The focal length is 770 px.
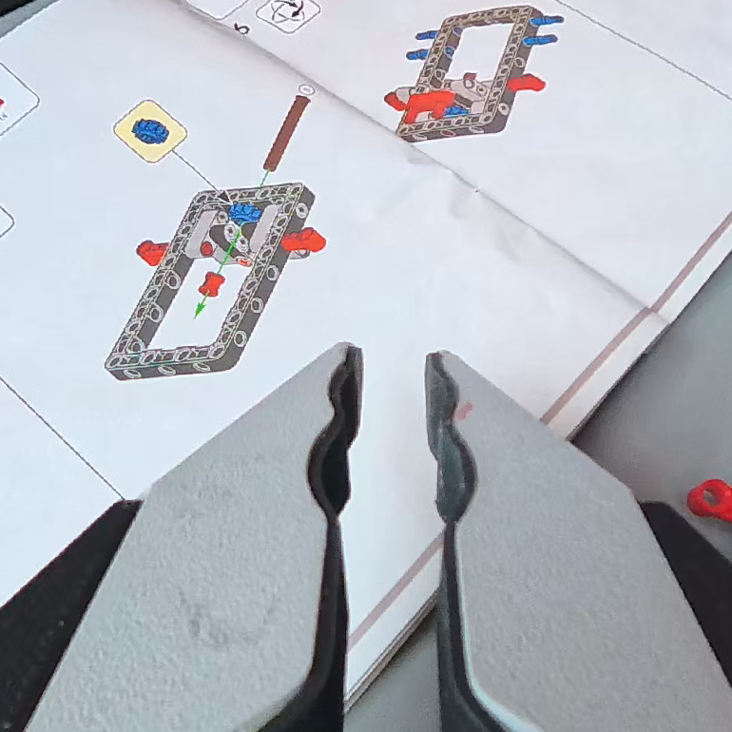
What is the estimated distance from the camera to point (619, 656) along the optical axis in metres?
0.072

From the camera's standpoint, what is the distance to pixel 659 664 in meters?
0.071

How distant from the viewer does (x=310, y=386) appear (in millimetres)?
119

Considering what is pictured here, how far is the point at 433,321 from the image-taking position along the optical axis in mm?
199

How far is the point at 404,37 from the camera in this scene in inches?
10.10

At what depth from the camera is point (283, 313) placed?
0.664ft

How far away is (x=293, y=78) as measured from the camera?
0.234 metres

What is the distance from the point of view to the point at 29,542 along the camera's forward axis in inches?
6.84

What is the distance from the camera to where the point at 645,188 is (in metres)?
0.226
